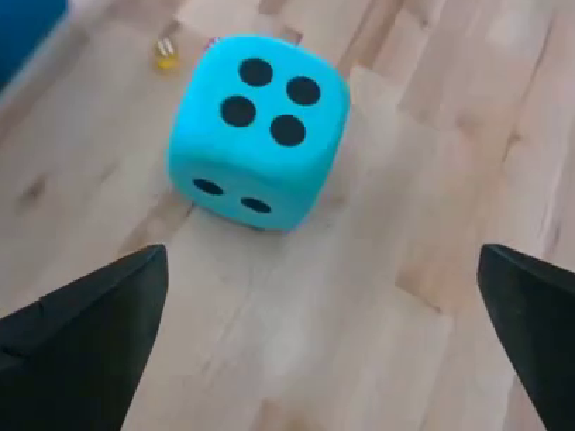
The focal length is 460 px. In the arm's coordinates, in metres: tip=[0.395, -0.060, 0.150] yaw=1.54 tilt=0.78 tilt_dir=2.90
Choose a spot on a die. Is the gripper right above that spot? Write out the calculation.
Die: at (261, 116)
Going straight down, the gripper lands at: (246, 329)
Error right in the picture ≈ -0.005 m (measured parallel to the ground, though from here the point appears right of the landing spot)
Error up in the picture ≈ 0.090 m
Picture right, in the arm's axes = (cos(yaw), sin(yaw)) = (cos(1.54), sin(1.54)) = (0.031, 1.000)
Picture up, in the arm's axes = (-sin(yaw), cos(yaw)) = (-1.000, 0.031)
Move = error right × picture right + error up × picture up = -0.005 × (0.031, 1.000) + 0.090 × (-1.000, 0.031) = (-0.090, -0.002) m
Goal = tip + move = (0.395, -0.060) + (-0.090, -0.002) = (0.305, -0.062) m
Length of the move = √((-0.090)² + (-0.002)²) = 0.090 m
Lined up (within 0.02 m)? 0.090 ≥ 0.02, so no
